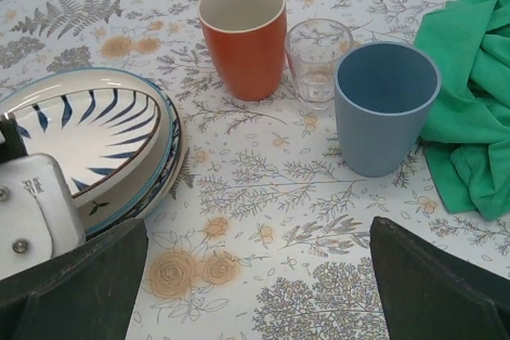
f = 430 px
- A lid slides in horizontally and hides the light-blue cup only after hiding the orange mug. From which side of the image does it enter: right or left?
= left
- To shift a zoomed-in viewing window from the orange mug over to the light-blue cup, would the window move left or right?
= right
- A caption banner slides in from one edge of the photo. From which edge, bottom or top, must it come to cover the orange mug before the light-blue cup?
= top
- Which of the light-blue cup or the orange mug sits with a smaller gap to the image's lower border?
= the light-blue cup
